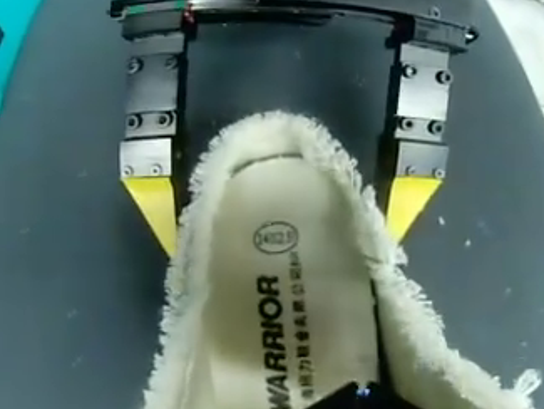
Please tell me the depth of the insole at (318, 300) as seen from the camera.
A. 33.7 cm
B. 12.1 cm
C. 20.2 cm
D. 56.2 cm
B.
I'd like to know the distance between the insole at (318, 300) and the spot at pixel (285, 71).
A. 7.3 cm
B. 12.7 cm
B.
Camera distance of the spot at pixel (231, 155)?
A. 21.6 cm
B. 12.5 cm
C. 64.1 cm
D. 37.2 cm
B.
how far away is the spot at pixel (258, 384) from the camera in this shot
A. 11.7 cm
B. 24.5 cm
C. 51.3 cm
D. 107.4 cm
A.
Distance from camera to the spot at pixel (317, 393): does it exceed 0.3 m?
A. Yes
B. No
B.
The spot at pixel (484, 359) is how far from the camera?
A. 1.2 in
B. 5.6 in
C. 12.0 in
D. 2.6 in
B.
